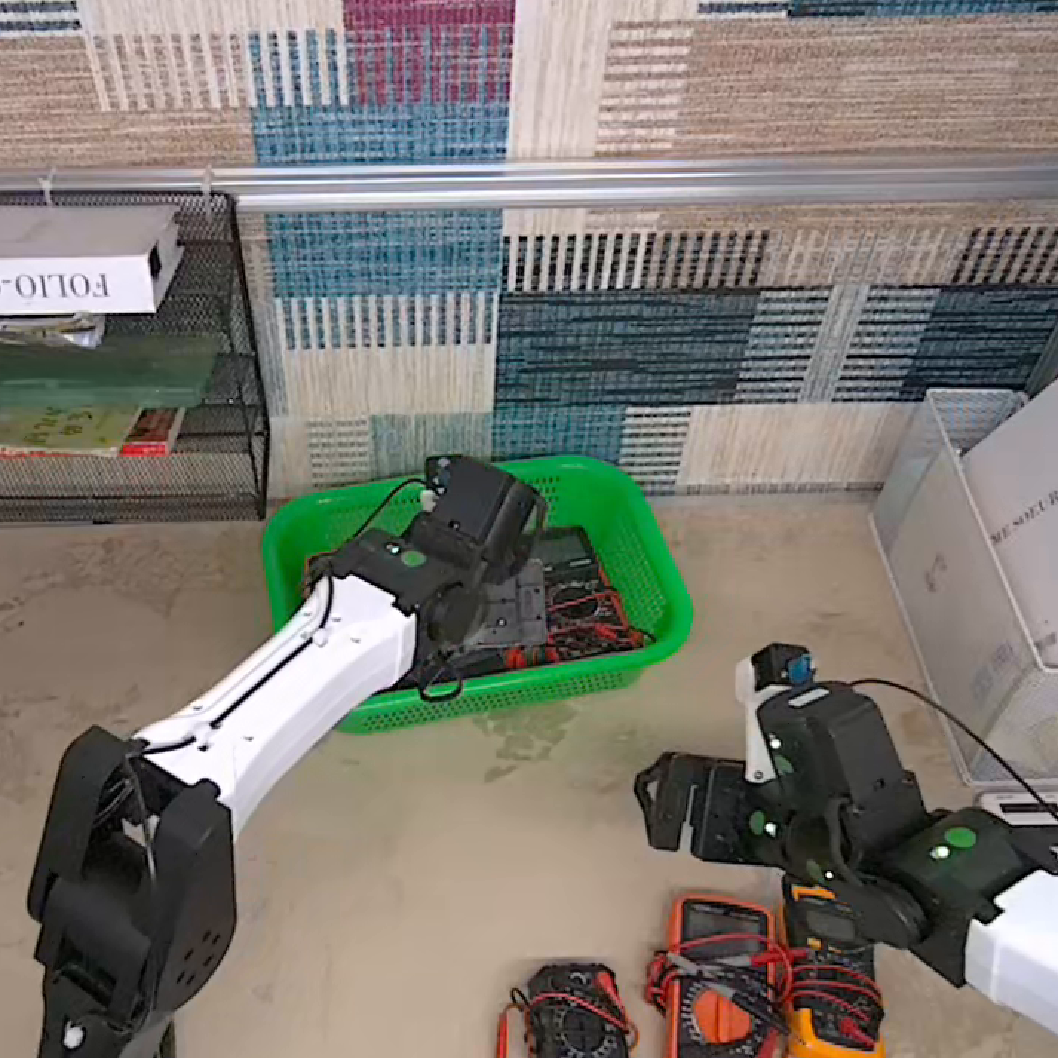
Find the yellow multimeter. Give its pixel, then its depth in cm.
(836, 999), 84.2 cm
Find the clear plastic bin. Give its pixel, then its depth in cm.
(1011, 715), 95.0 cm
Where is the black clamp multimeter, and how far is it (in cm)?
(579, 1012), 83.9 cm
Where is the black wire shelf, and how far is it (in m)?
(33, 359), 1.015 m
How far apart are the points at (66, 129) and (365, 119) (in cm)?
24.7
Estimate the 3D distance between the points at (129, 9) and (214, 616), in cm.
55.0
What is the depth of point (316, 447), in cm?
121.3
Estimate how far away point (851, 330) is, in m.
1.12
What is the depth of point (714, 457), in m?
1.24
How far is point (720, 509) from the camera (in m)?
1.24
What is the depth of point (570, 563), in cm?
113.6
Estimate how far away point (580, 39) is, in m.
0.88
